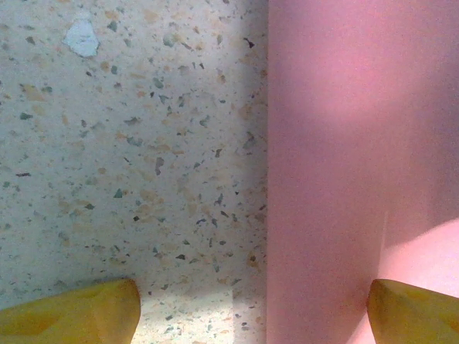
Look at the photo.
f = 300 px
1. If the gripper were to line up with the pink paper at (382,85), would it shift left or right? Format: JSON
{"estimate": "right"}
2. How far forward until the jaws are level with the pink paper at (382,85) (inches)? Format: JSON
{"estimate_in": 1.1}
